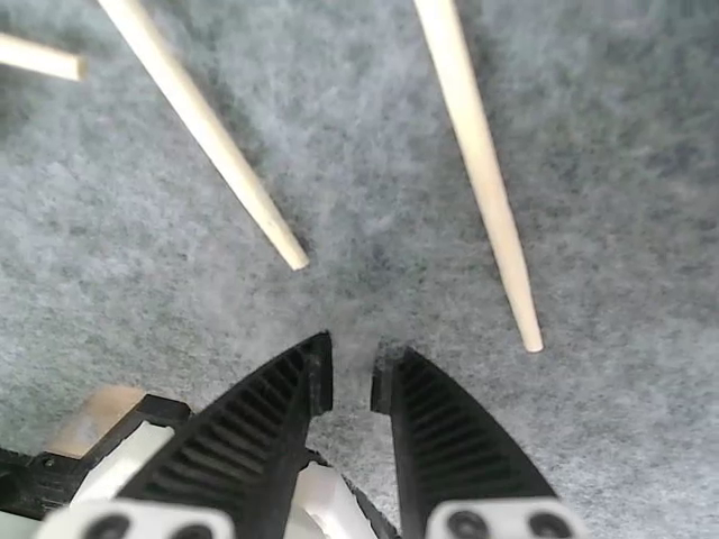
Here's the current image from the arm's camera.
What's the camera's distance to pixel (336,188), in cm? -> 10.6 centimeters
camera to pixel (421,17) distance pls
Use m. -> 0.081 meters
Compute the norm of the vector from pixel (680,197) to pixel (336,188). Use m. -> 0.067 meters
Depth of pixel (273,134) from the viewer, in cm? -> 10.1 centimeters
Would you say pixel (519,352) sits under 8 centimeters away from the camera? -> nope
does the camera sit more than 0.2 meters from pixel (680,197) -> nope
